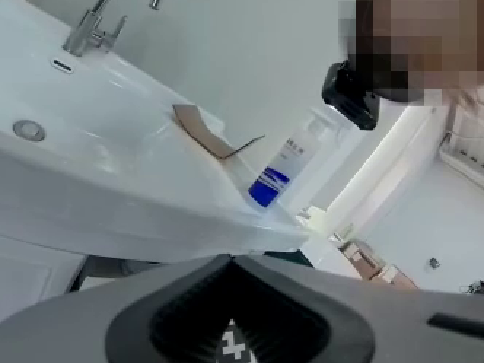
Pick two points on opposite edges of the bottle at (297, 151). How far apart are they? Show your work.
Actual span ~ 20.5 cm
Endpoints: (258, 201), (323, 119)
Apparent span = sqrt((323 - 258)**2 + (201 - 119)**2) = 105 px
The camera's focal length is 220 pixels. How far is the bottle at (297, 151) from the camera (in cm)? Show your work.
Depth = focal length * actual span / apparent span = 220 * 20.5 / 105 = 43.0 cm
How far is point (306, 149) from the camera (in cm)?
40.0
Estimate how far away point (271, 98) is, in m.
1.099
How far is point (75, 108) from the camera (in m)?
0.419
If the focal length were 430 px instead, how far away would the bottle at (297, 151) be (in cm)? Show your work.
Depth = focal length * actual span / apparent span = 430 * 20.5 / 105 = 84.0 cm
